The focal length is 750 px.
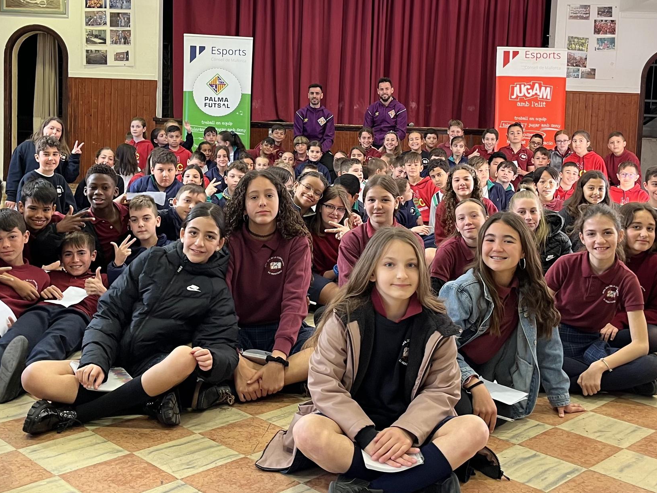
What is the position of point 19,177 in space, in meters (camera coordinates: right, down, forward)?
(-2.18, -0.49, 5.26)

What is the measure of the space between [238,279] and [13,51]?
27.7 ft

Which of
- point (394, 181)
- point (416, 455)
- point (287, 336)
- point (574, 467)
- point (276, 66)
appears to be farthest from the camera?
point (276, 66)

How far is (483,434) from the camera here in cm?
212

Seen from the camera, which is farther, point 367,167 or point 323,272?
point 367,167

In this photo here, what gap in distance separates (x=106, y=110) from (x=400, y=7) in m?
4.27

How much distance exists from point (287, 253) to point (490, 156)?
5.44 metres

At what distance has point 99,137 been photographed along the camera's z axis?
1014 centimetres

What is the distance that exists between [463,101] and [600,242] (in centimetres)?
772

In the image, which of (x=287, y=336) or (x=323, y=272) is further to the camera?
(x=323, y=272)

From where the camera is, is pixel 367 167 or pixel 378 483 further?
pixel 367 167

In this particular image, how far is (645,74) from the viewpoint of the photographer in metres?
10.4

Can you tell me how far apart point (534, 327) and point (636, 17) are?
895 centimetres

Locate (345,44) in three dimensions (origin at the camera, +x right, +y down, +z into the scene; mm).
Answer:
(234, -2813, 10375)

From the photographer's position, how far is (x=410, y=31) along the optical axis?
10456 mm

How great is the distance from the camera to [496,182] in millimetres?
6106

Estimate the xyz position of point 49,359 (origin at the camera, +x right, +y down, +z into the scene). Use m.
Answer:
(-1.11, 0.45, 2.96)

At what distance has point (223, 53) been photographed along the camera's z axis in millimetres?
9081

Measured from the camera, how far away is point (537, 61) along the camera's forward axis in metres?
9.41

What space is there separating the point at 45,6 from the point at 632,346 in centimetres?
909

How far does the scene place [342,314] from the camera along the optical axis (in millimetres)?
2168

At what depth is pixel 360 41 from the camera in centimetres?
1035

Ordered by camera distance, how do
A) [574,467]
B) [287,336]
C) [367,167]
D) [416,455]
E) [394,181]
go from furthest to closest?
[367,167]
[394,181]
[287,336]
[574,467]
[416,455]
